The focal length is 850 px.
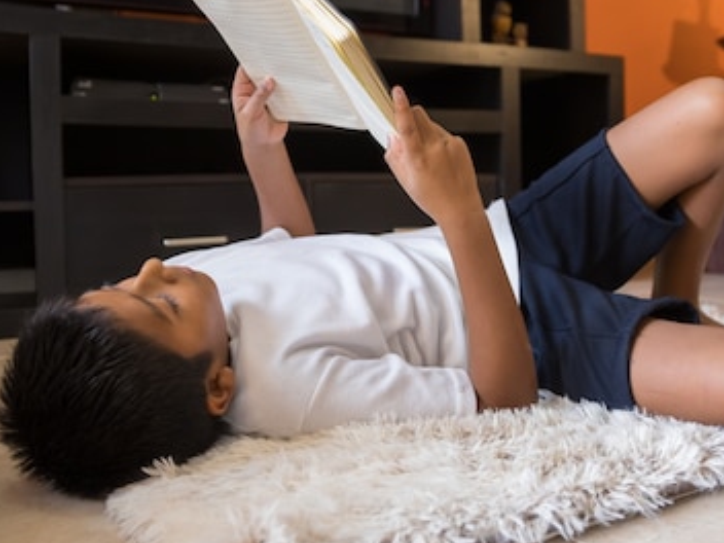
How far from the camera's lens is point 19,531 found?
0.67 metres

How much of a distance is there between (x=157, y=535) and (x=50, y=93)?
1.22 meters

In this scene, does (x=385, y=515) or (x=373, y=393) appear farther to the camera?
(x=373, y=393)

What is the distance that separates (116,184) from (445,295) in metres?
0.99

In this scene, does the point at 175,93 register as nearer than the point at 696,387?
No

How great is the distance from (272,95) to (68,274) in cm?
84

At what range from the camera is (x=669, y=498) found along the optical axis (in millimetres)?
609

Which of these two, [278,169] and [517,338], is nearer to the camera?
[517,338]

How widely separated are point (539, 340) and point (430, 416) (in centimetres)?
14

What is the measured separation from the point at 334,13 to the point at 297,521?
15.0 inches

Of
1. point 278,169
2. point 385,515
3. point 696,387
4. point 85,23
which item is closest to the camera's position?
point 385,515

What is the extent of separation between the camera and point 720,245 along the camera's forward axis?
6.83 feet

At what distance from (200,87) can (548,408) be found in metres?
1.20

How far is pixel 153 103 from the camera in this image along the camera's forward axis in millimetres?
1694

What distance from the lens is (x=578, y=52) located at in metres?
2.11

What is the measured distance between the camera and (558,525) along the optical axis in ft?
1.85

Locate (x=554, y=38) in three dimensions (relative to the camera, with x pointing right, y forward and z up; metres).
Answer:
(0.53, 2.27, 0.65)

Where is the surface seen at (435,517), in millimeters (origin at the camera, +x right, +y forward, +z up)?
(49, 565, -162)

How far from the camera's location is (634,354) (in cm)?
78

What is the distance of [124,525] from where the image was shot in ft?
2.09

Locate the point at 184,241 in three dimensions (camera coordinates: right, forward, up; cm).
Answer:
(-34, 172, 6)

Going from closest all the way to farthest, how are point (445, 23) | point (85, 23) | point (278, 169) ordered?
1. point (278, 169)
2. point (85, 23)
3. point (445, 23)

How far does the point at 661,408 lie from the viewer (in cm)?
76
